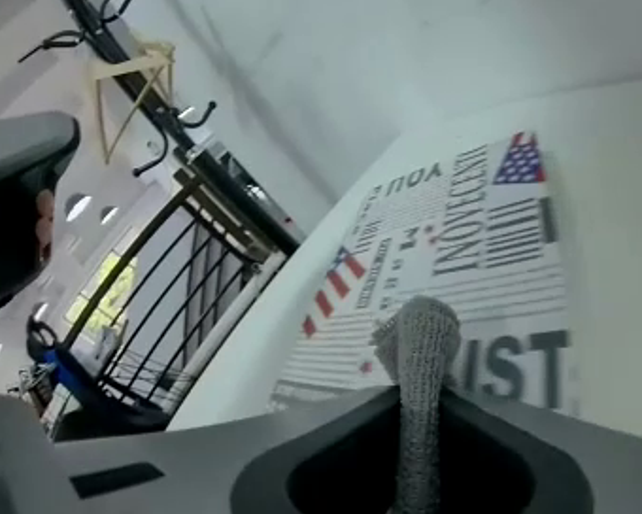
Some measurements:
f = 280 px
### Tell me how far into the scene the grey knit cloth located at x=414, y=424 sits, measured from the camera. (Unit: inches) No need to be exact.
3 in

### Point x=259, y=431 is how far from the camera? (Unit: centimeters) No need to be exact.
8 cm

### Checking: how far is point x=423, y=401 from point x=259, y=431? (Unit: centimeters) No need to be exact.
5 cm

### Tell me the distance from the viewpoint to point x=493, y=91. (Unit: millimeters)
290 mm

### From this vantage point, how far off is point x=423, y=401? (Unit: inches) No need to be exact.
4 in

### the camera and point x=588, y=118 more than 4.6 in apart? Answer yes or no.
yes

